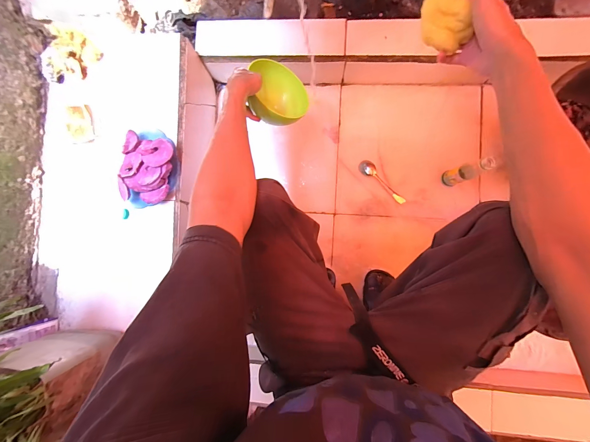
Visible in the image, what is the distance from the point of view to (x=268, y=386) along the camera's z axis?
0.467 metres

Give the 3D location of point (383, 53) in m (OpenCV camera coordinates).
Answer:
(0.224, -0.426, 0.675)

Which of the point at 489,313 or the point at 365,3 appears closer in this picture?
the point at 489,313

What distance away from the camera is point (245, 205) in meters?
0.325

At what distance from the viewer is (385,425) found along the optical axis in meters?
0.249

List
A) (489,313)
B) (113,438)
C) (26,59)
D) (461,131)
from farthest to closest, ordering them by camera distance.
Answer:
(461,131) > (26,59) > (489,313) > (113,438)

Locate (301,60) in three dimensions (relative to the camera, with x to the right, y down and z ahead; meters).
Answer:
(0.017, -0.423, 0.698)

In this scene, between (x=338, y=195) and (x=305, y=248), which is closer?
(x=305, y=248)

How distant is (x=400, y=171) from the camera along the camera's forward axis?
782mm

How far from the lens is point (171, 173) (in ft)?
1.968

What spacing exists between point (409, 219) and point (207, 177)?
1.974 feet

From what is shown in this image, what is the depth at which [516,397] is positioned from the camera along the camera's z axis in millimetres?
590

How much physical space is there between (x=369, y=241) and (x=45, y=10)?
966 millimetres

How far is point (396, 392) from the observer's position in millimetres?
299

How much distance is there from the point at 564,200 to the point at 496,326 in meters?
0.179

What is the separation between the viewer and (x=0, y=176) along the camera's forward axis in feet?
1.851

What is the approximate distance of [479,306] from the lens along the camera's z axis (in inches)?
13.82

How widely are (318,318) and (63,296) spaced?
2.021ft

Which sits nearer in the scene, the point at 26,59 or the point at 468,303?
the point at 468,303

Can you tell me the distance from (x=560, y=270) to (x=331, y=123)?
2.132 feet

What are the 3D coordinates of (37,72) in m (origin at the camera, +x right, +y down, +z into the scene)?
(-0.616, -0.354, 0.635)

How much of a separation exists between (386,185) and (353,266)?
252 mm

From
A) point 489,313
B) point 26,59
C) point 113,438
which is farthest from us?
point 26,59
